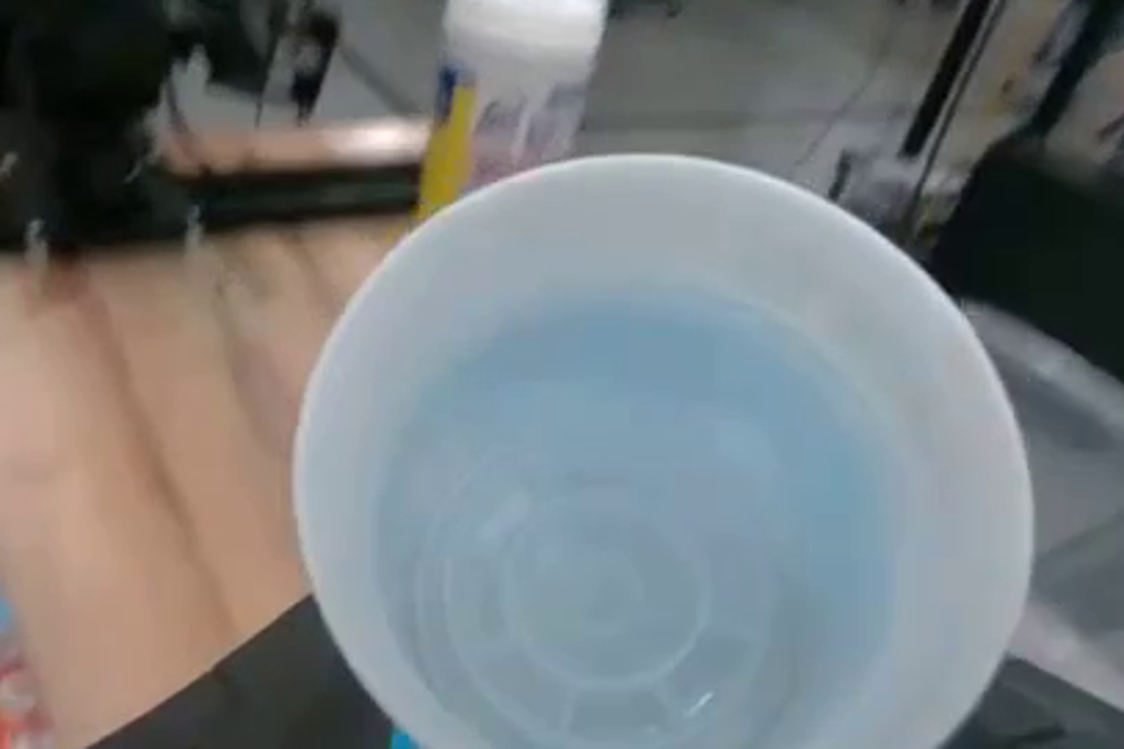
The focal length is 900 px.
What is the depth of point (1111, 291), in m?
2.071
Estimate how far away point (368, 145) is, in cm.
82.6
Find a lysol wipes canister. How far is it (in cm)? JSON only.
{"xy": [526, 20], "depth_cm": 56.1}
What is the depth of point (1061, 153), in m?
2.165
